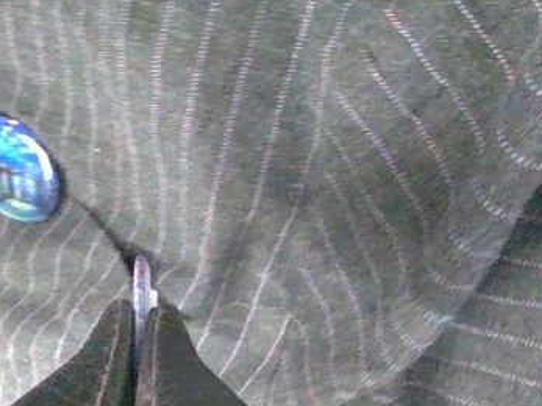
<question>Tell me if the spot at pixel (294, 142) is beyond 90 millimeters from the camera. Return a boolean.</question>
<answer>True</answer>
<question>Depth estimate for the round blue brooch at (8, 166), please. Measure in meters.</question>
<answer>About 0.248 meters.</answer>
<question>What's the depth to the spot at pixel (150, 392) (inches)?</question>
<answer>About 3.5 inches.</answer>
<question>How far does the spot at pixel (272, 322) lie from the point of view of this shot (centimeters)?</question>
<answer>About 21.5 centimeters.</answer>
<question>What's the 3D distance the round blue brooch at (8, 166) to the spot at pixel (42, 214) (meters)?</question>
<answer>About 0.023 meters.</answer>
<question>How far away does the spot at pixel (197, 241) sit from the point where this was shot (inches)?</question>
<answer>About 8.6 inches.</answer>
